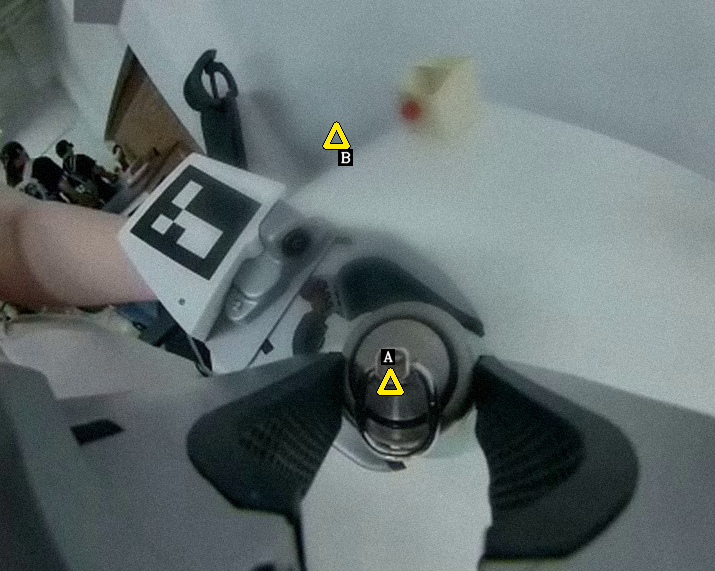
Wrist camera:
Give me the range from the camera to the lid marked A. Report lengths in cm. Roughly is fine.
The lid marked A sits about 9 centimeters away.
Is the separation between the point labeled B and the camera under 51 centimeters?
no
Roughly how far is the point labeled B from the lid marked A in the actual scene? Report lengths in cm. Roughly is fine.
~105 centimeters
